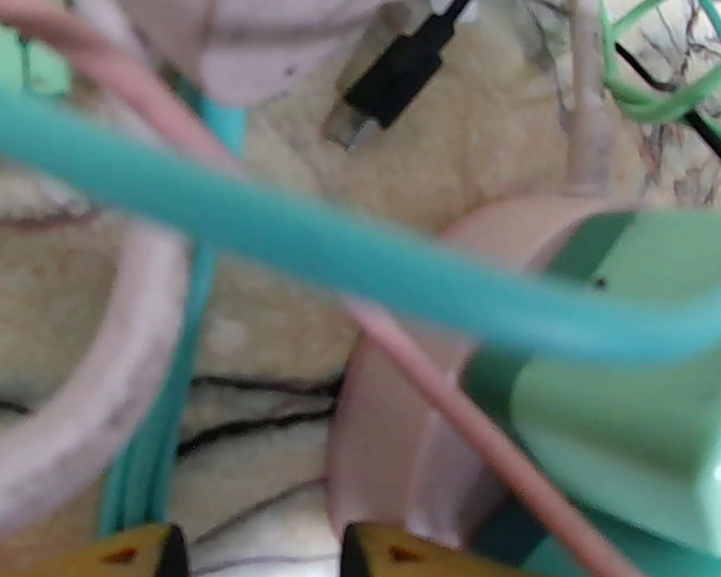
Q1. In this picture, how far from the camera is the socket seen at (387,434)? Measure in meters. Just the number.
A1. 0.099

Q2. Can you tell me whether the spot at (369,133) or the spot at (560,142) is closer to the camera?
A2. spot at (369,133)

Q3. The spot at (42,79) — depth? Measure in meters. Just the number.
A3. 0.062

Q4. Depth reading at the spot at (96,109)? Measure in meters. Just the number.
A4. 0.080

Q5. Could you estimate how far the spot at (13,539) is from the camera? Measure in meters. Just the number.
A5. 0.079

